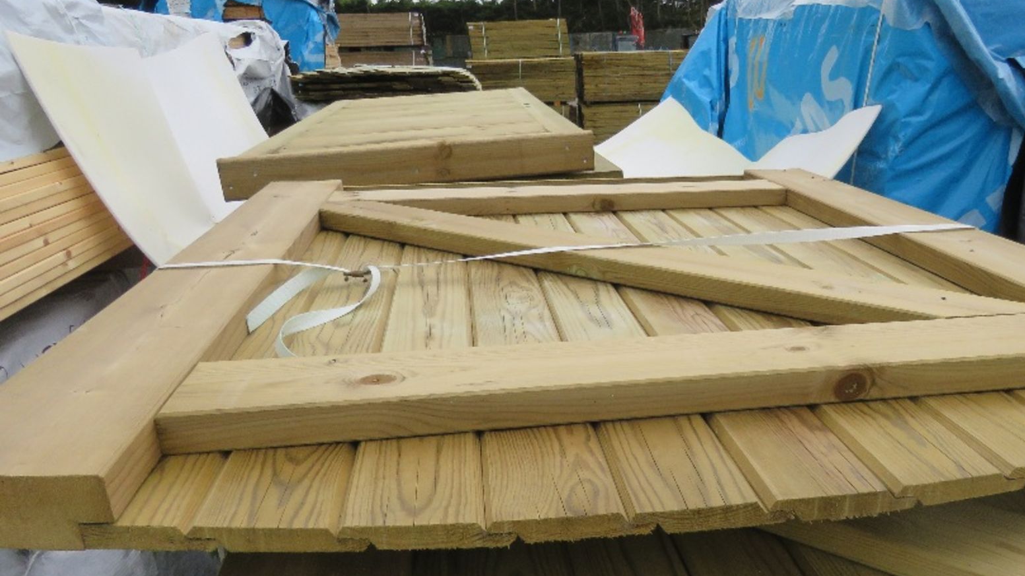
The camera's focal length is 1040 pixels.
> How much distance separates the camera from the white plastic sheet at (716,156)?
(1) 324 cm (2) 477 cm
(1)
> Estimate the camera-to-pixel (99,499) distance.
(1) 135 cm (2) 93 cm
(2)
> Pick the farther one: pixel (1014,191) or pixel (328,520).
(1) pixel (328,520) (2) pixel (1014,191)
(2)
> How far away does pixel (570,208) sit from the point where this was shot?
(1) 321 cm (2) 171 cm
(2)
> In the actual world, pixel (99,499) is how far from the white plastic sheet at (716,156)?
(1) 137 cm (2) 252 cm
(2)
